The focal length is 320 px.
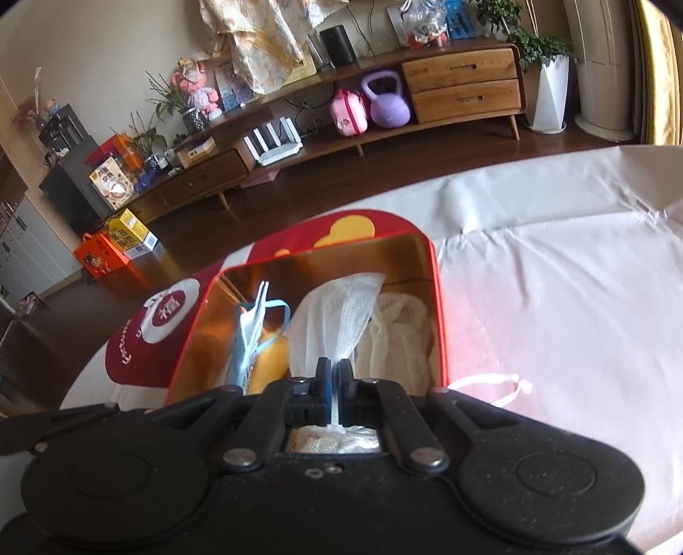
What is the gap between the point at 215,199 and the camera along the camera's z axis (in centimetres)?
181.0

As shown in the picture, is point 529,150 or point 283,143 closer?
point 529,150

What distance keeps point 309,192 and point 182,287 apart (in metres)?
1.149

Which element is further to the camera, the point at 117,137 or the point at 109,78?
the point at 117,137

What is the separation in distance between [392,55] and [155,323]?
1403 millimetres

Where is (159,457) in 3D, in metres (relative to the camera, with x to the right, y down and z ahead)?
(-0.035, 0.033, 0.050)

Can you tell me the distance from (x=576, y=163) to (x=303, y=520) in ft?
1.371

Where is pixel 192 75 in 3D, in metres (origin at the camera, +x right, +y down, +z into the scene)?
(-0.743, -1.126, 1.254)

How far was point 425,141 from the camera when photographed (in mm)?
1378

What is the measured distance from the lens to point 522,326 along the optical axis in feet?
0.638

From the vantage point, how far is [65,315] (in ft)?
6.180

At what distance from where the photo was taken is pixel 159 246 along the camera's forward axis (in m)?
1.739

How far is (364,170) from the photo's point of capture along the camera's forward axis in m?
1.395

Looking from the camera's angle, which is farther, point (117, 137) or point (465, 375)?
point (117, 137)

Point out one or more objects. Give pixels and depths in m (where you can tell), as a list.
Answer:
- low sideboard (427, 106): 1.134 m
- cream knitted cloth (396, 337)
- white tablecloth (555, 278): 0.205 m
- white mesh mask (342, 316)
- red tin (435, 300): 0.167 m

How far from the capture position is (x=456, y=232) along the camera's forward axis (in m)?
0.274

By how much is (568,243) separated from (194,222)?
1.872 m

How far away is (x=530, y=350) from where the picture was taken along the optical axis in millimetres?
182
